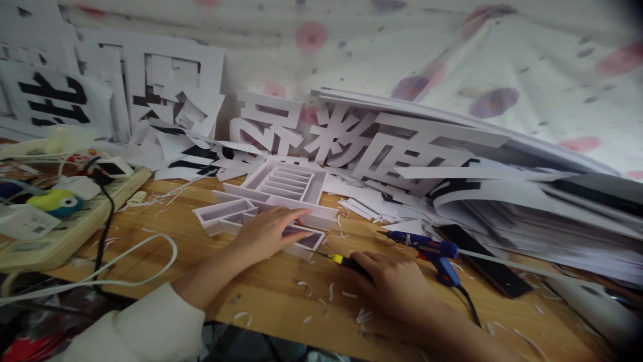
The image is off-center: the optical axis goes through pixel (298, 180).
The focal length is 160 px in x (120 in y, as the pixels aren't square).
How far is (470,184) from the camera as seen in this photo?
0.35m

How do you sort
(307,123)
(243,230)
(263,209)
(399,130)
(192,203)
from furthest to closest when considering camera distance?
(307,123)
(399,130)
(192,203)
(263,209)
(243,230)

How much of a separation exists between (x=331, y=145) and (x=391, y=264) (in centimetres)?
44.3

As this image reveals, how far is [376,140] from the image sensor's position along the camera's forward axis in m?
0.43

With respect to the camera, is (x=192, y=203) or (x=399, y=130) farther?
(x=399, y=130)

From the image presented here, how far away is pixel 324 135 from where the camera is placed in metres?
0.51

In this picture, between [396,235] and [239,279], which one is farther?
[396,235]

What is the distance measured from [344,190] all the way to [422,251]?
0.24 meters

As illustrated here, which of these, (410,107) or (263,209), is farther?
(410,107)

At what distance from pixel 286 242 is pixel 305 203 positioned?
11.1cm

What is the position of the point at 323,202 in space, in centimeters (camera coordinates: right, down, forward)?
(6.6, 7.7, 42.5)

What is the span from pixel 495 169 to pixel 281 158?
0.58 m

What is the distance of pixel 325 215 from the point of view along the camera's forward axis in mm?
315

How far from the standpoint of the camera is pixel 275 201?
1.044 ft

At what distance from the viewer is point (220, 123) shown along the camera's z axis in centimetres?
65.2

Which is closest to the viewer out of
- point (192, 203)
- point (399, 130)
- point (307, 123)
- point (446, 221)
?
point (192, 203)

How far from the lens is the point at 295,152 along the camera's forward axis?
64.8 centimetres

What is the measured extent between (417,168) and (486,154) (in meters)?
0.42

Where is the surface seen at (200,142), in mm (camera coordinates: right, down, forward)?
(-257, -134, 418)

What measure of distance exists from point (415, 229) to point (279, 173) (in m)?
0.37

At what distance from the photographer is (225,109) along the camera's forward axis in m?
0.63

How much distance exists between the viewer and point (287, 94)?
19.67 inches

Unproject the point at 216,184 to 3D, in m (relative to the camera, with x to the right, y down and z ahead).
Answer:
(-0.222, 0.012, 0.431)
